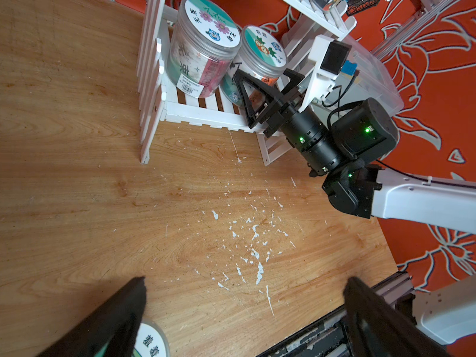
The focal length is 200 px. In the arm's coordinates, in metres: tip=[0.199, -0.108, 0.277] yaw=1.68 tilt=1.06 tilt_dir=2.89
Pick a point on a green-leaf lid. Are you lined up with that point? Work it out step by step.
Green-leaf lid: pixel (151, 343)
Spot straight below the gripper: (148, 287)
Offset right in the image ≈ -0.001 m
Offset up in the image ≈ -0.047 m
Image right, in the arm's axes = (cos(yaw), sin(yaw)) = (cos(1.68), sin(1.68)) = (-0.109, 0.994)
Image up, in the arm's axes = (-sin(yaw), cos(yaw)) = (-0.994, -0.109)
Move = offset right · image right + offset up · image up = -0.001 · (-0.109, 0.994) + (-0.047) · (-0.994, -0.109) = (0.047, 0.004) m
Goal = tip + move = (0.199, -0.108) + (0.047, 0.004) = (0.246, -0.104) m
Length of the move = √(0.047² + 0.004²) = 0.047 m
Lined up (within 0.02 m)? 0.047 ≥ 0.02, so no
